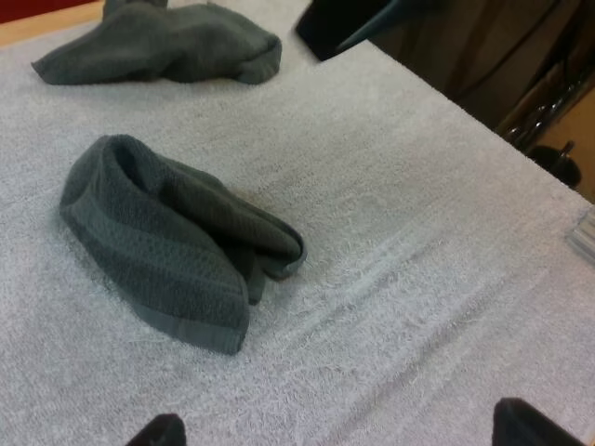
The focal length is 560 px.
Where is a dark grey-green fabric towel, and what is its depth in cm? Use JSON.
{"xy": [164, 265], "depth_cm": 35.0}
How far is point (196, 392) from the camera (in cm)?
35.1
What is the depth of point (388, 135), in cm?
55.0
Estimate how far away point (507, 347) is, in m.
0.44
